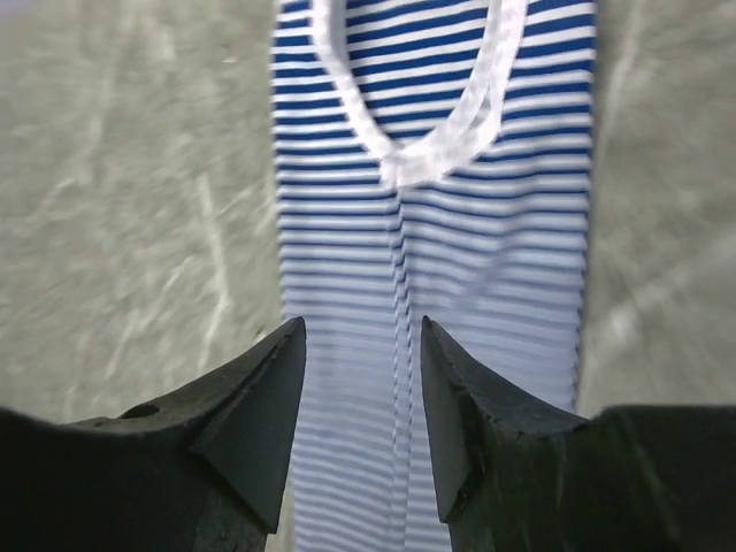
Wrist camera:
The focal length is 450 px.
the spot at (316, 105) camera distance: 27.8cm
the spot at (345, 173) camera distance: 27.9cm
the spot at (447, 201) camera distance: 25.4cm
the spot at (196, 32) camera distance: 31.6cm
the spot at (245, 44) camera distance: 29.9cm
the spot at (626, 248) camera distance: 21.9cm
